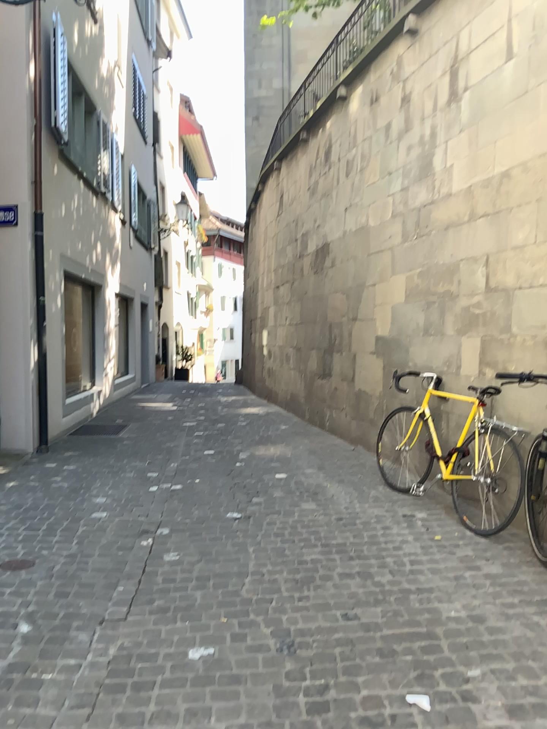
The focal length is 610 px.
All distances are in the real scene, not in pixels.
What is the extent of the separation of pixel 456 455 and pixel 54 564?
2669mm

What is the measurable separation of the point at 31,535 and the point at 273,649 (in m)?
2.01

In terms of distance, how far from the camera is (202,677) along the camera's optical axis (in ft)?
7.60

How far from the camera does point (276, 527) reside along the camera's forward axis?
403 cm

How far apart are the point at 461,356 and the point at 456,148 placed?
1648 millimetres

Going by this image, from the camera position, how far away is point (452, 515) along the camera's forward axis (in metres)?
4.12

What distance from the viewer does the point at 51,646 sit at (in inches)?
99.6

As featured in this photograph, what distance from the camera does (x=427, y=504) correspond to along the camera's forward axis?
4383 mm

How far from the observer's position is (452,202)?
476cm

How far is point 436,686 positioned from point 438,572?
1045 millimetres

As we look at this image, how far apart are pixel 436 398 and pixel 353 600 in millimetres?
2144

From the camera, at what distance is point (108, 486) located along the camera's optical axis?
16.3ft

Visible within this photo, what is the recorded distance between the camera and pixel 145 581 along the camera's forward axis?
320 cm

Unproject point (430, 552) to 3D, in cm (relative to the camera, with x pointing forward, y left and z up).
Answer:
(350, -90, -110)

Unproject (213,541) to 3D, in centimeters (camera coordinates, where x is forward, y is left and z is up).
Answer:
(379, 38, -112)

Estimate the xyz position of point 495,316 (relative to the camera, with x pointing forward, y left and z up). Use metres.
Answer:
(4.11, -1.49, 0.31)

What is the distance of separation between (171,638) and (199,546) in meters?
1.09

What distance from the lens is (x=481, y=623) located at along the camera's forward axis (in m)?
2.68
